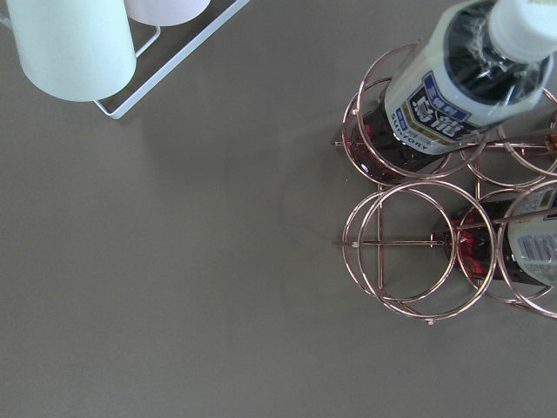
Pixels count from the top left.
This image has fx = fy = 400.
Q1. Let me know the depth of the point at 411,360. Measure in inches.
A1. 14.1

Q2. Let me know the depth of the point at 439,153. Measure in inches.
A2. 10.0

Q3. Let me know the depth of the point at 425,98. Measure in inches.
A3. 8.0

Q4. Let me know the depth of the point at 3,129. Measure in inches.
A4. 14.3

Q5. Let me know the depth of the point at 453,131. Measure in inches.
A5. 8.3

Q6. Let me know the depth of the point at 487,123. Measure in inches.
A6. 7.6

